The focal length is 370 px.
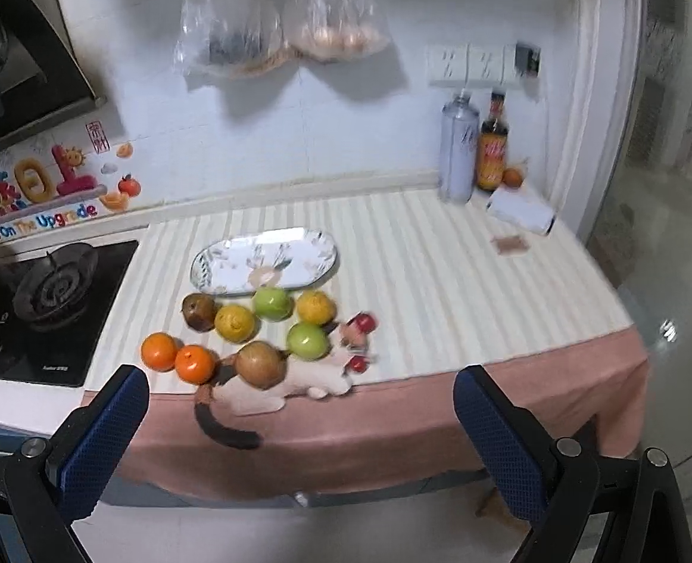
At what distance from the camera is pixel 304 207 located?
827 millimetres

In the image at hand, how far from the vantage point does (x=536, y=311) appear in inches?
22.94

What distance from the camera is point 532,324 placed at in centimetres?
56.5

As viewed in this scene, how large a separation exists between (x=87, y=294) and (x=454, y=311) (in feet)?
2.432

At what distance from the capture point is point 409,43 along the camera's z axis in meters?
0.611

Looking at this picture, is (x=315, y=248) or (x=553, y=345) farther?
(x=315, y=248)

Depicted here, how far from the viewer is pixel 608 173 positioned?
67.6 cm

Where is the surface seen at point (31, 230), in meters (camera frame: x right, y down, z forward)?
(-0.908, -0.140, 0.777)

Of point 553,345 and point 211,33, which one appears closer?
point 211,33

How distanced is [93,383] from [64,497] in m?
0.599

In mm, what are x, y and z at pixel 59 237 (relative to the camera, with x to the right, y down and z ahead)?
(-795, -115, 796)

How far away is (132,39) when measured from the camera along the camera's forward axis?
1.670 ft

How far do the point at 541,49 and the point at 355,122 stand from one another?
47.8cm

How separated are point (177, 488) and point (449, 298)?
59.8 centimetres

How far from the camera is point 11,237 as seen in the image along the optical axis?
77.6cm

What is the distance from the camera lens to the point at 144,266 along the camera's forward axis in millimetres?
717

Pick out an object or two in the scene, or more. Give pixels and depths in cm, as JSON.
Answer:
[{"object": "tan pear", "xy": [260, 364], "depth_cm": 49.0}, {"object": "empty patterned oval plate", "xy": [265, 260], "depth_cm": 69.9}, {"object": "brown fruit", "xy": [199, 311], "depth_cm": 56.0}]

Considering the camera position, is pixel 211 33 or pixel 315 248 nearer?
pixel 211 33
